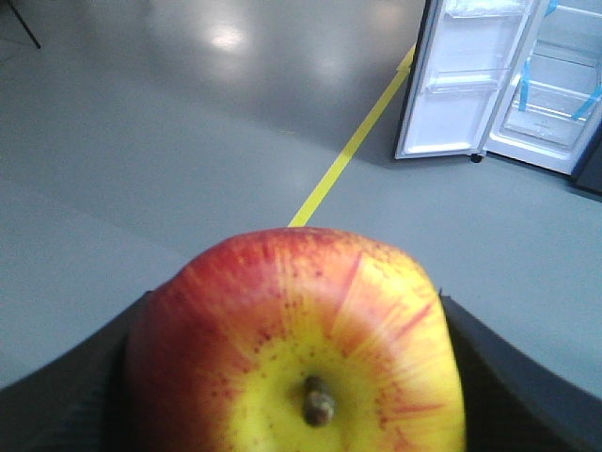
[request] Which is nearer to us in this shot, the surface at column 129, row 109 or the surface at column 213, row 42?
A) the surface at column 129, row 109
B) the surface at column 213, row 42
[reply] A
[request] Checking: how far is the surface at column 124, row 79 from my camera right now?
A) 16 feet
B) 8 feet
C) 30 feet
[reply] B
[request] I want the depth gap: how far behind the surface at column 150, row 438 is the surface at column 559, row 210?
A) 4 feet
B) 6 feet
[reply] B
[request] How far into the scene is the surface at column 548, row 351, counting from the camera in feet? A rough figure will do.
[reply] 5 feet.
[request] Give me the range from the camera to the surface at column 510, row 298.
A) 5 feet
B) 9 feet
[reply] A
